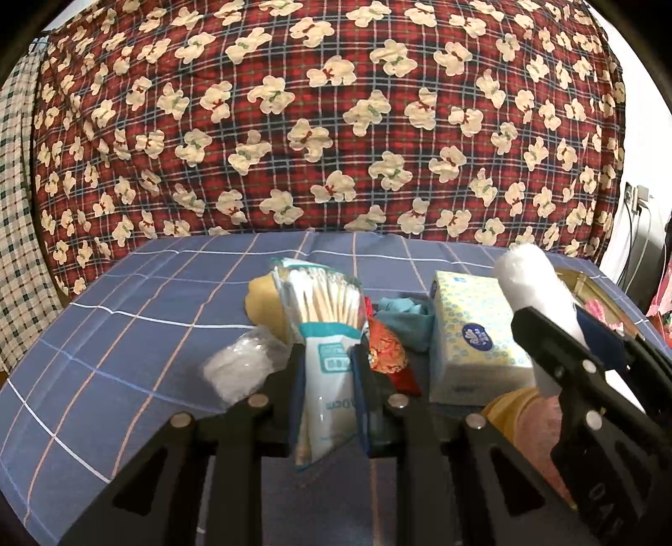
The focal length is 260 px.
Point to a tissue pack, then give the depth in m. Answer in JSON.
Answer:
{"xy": [471, 332], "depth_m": 0.164}

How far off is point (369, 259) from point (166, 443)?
35.4cm

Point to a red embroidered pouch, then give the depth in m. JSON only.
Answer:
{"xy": [387, 349], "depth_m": 0.182}

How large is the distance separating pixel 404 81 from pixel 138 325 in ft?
1.676

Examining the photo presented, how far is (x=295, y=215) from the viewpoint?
1.475 feet

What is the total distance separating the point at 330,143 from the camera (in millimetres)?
369

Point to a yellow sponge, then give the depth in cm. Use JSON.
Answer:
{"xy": [263, 303], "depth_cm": 21.8}

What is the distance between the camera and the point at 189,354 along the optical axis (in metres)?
0.209

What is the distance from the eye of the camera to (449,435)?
64 mm

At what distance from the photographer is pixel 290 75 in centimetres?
30.0

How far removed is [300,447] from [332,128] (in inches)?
16.25

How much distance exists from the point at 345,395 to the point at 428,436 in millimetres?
42

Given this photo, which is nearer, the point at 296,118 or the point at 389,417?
the point at 389,417

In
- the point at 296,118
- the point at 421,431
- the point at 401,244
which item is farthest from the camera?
the point at 401,244

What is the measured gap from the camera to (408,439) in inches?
2.40

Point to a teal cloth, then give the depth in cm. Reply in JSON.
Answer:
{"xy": [405, 315], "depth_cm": 23.1}

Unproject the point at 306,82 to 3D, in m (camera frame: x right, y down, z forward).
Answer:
(-0.034, -0.320, 0.306)

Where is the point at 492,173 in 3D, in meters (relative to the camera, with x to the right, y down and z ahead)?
(0.321, -0.224, 0.393)

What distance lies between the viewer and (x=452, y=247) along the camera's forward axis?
0.438 m

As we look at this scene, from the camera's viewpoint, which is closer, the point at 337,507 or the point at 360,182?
the point at 337,507

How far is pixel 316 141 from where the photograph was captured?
0.366m
